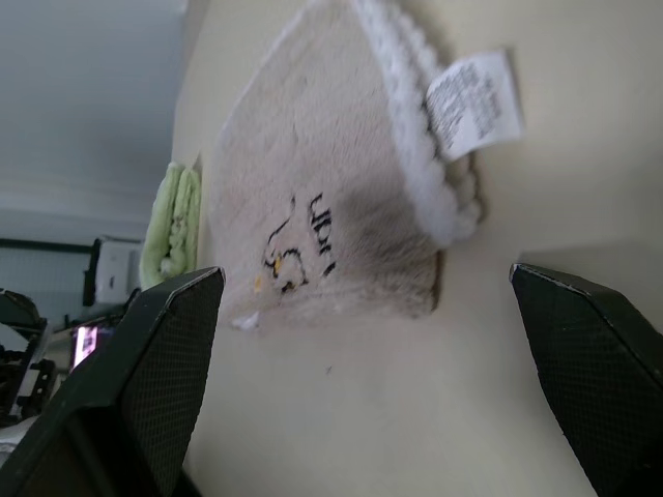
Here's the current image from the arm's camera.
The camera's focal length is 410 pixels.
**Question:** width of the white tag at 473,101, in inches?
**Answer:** 0.9 in

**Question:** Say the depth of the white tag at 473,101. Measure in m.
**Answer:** 0.107 m

